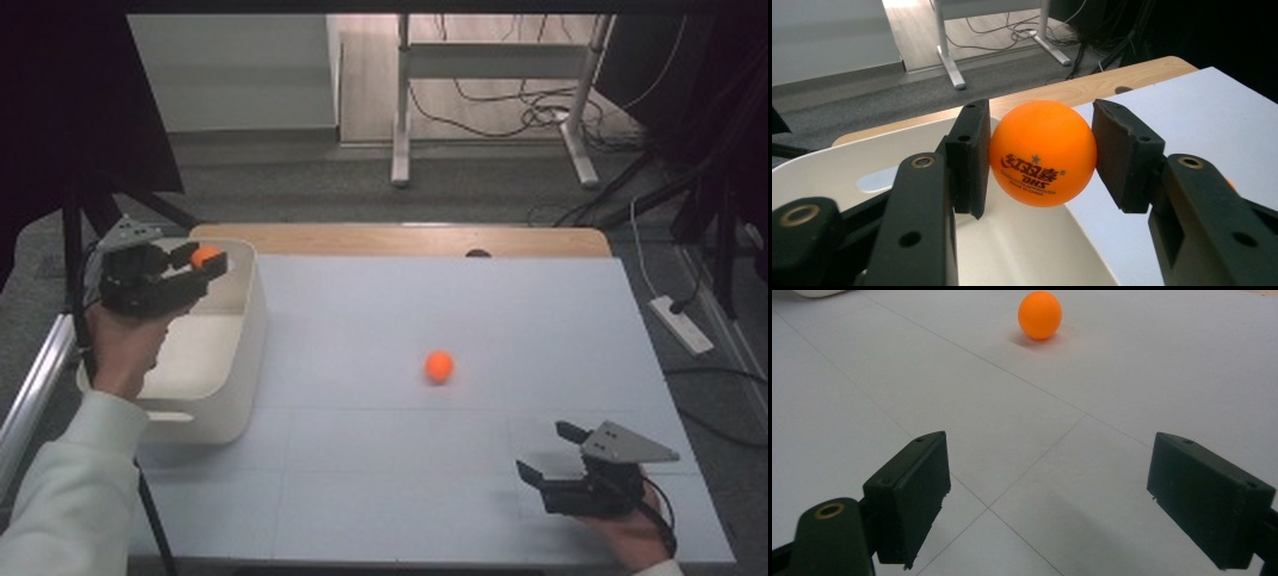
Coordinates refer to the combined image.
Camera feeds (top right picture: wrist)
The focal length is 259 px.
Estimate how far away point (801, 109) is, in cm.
136.1
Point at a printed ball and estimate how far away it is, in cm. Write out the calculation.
Pixel: (1043, 154)
Opposite edges: (1043, 100), (1043, 206)
Size in pixels = 206 - 100 = 106 px
Actual size: about 4.4 cm
Depth = focal length * actual size / size in pixels = 259 * 4.4 / 106 = 10.8 cm
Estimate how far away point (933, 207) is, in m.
0.060
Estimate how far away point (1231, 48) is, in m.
1.233
